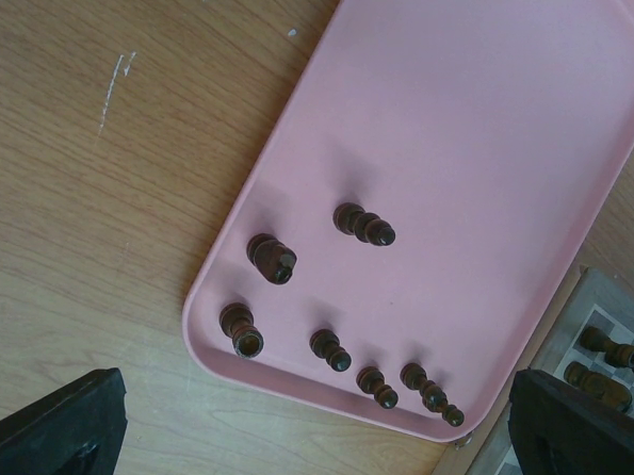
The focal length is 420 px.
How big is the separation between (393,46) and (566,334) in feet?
0.719

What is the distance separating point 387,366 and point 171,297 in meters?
0.136

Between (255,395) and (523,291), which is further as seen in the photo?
(523,291)

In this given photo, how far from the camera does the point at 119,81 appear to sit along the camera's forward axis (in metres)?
0.172

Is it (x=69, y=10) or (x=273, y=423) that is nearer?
(x=69, y=10)

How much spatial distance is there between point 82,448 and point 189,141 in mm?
137

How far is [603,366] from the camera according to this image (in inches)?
11.92

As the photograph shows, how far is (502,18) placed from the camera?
233mm

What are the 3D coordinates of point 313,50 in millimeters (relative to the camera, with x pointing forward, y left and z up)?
(199, 2, 89)

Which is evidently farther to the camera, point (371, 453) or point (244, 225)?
point (371, 453)

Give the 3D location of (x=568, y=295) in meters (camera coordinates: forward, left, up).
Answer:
(0.277, -0.168, -0.039)

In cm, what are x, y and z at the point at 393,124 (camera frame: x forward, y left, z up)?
(22.1, -4.0, 6.0)

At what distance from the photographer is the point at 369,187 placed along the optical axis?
0.223m

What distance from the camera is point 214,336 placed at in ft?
0.680

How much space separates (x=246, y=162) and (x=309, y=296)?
7.8 cm

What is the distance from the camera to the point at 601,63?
10.54 inches

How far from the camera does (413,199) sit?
0.236 meters

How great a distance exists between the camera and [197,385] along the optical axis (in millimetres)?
213

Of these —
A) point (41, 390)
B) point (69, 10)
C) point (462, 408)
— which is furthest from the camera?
point (462, 408)

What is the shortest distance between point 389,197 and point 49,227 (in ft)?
0.535

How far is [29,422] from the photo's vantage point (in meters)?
0.066

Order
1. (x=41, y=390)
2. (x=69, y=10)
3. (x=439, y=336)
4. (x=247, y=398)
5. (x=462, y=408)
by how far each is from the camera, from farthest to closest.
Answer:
(x=462, y=408)
(x=439, y=336)
(x=247, y=398)
(x=41, y=390)
(x=69, y=10)

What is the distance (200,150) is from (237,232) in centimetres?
4.1
